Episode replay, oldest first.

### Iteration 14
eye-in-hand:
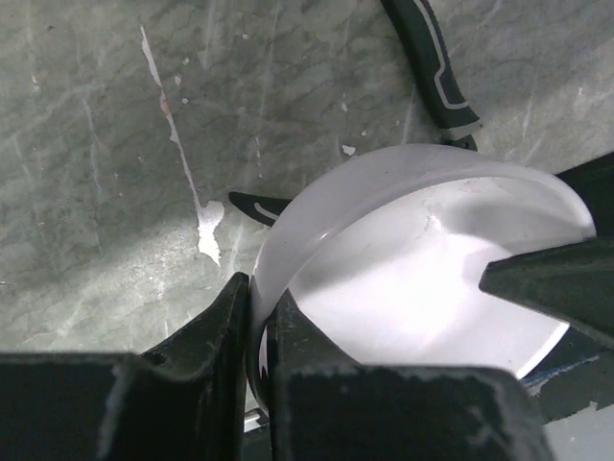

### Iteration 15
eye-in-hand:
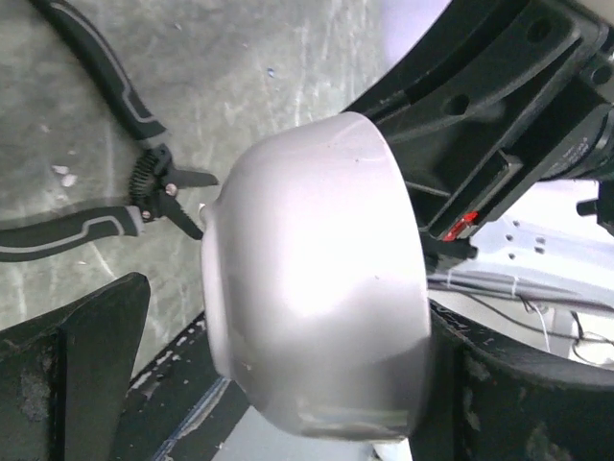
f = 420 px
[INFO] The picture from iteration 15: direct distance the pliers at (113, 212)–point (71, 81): 7.4cm.
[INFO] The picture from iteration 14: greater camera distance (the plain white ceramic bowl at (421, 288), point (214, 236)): Point (214, 236).
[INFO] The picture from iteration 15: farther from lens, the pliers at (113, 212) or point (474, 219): The pliers at (113, 212).
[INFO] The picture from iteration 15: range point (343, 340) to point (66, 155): 19.1cm.
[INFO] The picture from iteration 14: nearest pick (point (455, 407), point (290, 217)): Point (455, 407).
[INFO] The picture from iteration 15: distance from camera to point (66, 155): 21.4cm.
